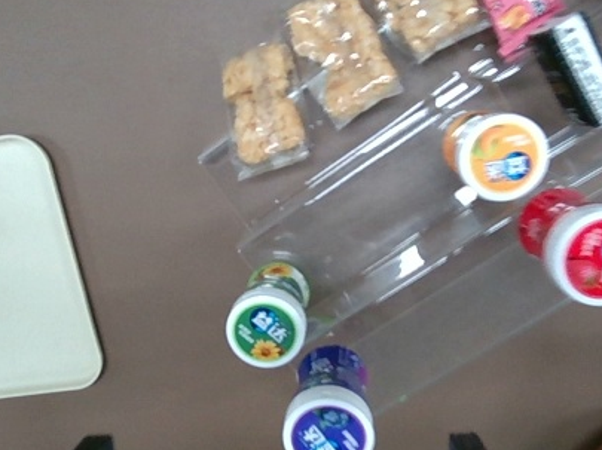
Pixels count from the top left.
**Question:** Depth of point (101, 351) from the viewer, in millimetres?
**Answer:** It's 600 mm away.

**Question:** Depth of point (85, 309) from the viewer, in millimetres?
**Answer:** It's 587 mm away.

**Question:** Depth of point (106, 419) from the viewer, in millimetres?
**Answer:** It's 619 mm away.

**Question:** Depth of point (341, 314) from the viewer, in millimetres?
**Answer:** It's 554 mm away.

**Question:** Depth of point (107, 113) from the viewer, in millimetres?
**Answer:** It's 548 mm away.

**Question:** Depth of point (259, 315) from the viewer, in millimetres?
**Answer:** It's 392 mm away.

